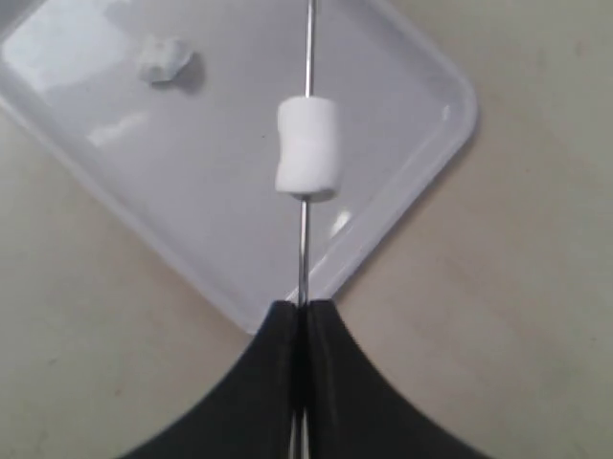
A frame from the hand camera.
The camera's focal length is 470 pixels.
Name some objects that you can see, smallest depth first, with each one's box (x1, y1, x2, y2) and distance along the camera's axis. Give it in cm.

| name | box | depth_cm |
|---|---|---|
| white marshmallow | [276, 97, 342, 201] | 10.3 |
| small white crumpled piece | [137, 35, 193, 83] | 27.1 |
| white plastic tray | [0, 0, 477, 332] | 27.6 |

